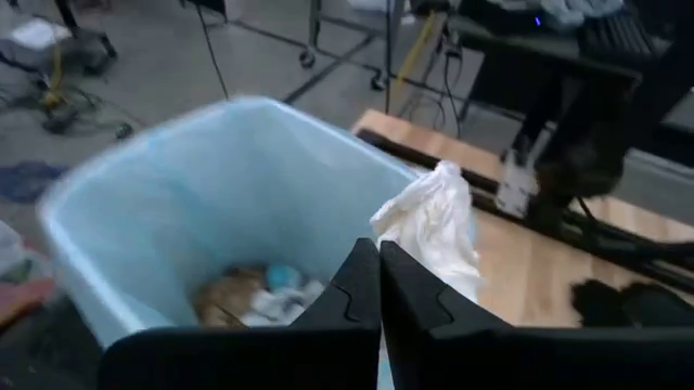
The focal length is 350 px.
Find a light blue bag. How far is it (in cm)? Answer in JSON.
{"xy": [217, 185], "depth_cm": 30.0}
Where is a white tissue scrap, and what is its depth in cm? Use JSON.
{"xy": [435, 221], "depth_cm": 12.9}
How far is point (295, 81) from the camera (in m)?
2.422
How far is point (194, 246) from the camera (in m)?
0.321
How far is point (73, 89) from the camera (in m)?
2.121
